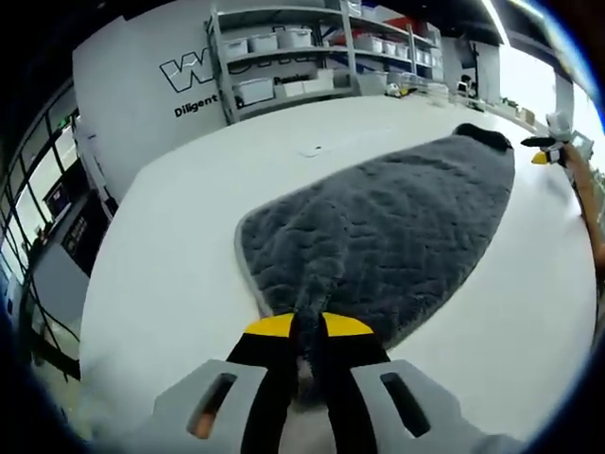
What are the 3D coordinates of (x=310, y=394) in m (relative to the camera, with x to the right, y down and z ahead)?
(0.002, 0.093, 0.082)

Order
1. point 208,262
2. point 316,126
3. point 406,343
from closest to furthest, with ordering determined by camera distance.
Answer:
point 406,343
point 208,262
point 316,126

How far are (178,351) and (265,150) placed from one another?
0.379 metres

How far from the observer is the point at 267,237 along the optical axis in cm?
18.1

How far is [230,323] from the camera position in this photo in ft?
0.430

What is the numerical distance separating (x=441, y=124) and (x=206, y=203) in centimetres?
66.6

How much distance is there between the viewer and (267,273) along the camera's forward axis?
15.1cm

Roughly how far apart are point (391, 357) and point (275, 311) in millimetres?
83

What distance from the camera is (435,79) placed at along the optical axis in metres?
2.990

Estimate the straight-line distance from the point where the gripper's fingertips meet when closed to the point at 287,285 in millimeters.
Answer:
22

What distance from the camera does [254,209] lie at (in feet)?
0.744

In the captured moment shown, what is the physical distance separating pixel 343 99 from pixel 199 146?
75.4 centimetres

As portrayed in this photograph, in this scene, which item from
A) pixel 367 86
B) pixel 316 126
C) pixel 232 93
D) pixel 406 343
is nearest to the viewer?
pixel 406 343

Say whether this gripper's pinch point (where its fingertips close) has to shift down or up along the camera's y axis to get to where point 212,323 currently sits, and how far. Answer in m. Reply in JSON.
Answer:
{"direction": "down", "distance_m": 0.026}

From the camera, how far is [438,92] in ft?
2.313

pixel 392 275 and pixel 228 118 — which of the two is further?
pixel 228 118

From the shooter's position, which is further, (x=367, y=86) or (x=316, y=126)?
(x=367, y=86)

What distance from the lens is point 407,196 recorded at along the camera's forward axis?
19.8cm

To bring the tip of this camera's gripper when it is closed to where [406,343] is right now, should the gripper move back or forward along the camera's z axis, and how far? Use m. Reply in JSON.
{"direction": "back", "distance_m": 0.022}

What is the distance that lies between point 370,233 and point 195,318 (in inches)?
6.56

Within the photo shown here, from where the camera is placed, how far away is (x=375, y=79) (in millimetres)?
1991

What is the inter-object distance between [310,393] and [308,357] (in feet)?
0.077

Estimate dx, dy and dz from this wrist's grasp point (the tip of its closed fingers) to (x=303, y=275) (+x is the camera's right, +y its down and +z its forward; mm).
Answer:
(1, -14, 21)

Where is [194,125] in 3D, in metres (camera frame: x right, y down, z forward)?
(-1.326, -1.196, 1.883)

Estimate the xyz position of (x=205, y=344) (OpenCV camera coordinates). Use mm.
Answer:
(-76, 89, 118)

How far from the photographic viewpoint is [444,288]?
11.8 cm

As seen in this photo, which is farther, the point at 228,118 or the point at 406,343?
the point at 228,118
